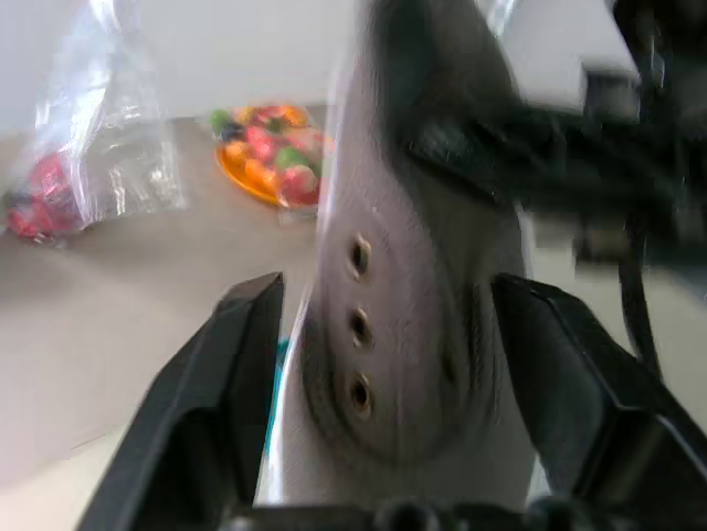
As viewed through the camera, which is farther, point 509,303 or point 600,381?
point 509,303

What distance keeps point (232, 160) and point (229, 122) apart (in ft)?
0.19

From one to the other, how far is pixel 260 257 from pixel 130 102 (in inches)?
6.63

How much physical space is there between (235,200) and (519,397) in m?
0.44

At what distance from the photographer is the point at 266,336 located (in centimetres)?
8.3

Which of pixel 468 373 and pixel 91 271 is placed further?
pixel 91 271

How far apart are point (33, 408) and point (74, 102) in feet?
0.73

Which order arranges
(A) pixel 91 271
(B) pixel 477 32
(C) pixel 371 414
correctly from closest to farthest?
(C) pixel 371 414, (B) pixel 477 32, (A) pixel 91 271

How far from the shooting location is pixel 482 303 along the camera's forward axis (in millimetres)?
101

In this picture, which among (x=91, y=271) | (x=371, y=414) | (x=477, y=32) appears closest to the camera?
(x=371, y=414)

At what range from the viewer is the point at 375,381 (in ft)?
0.29

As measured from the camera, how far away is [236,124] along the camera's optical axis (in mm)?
522

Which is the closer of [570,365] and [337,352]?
[570,365]

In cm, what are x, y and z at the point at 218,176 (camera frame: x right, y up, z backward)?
(-15.6, 10.5, -50.6)

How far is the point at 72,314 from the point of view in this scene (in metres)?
0.32

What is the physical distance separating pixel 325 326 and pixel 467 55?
0.245 ft

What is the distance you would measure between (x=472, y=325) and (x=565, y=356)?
0.03 metres

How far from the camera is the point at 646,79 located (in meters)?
0.12

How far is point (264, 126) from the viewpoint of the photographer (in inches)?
20.57

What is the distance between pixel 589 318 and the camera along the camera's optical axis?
0.07 metres

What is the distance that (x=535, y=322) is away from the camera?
81mm

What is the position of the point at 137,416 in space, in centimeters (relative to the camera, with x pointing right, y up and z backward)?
(-3.3, -2.3, -6.6)

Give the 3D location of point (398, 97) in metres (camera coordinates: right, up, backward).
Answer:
(0.010, 0.039, -0.100)
